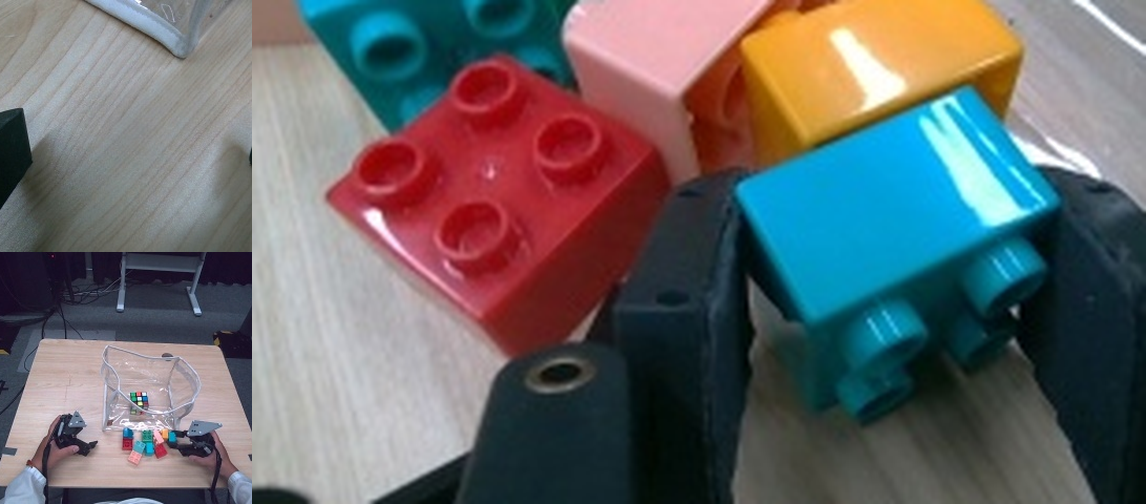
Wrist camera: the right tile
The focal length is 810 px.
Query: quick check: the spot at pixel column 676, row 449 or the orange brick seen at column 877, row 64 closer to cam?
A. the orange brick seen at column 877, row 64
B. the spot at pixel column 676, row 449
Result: B
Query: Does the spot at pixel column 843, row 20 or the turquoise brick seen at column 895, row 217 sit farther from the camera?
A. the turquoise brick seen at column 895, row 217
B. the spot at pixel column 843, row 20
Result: B
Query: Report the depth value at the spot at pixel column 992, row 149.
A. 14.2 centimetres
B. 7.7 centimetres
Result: B
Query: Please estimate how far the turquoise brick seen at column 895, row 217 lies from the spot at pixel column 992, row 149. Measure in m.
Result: 0.012 metres
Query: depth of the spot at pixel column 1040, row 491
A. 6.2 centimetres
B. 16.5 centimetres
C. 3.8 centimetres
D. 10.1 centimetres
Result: D
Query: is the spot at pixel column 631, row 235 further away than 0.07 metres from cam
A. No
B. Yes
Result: B
